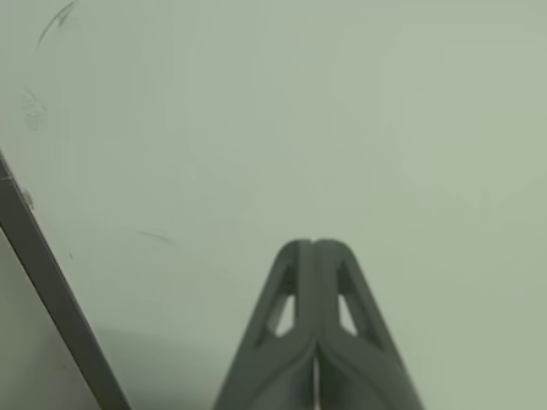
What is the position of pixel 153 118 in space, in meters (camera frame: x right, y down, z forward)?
(-0.115, -0.085, 0.597)

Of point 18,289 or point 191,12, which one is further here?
point 18,289

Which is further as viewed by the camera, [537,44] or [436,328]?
[436,328]

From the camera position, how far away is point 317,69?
0.532m

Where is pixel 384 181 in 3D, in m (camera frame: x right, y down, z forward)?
(0.112, -0.023, 0.582)

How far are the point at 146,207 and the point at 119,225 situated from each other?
0.154 feet

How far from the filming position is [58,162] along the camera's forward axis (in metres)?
0.655

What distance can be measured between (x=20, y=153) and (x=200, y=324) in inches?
11.33

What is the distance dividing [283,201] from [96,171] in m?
0.203

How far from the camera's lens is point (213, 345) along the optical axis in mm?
770

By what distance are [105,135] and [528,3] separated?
0.415 meters

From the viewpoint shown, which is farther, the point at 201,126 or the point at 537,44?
the point at 201,126

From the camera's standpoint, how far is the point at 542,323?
637 mm

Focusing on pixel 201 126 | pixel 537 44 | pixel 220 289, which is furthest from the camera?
pixel 220 289

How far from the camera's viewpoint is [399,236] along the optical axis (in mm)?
613

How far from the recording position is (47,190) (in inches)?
26.81

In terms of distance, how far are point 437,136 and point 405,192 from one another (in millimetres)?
68

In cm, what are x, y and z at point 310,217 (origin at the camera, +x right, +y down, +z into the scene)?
(4.1, 1.3, 62.5)

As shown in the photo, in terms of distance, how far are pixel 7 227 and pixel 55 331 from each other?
0.557ft

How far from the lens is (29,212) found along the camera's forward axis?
0.705m

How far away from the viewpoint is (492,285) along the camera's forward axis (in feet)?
2.045

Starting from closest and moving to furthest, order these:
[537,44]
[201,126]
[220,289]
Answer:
[537,44]
[201,126]
[220,289]

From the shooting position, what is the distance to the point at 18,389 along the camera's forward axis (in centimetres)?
72.7
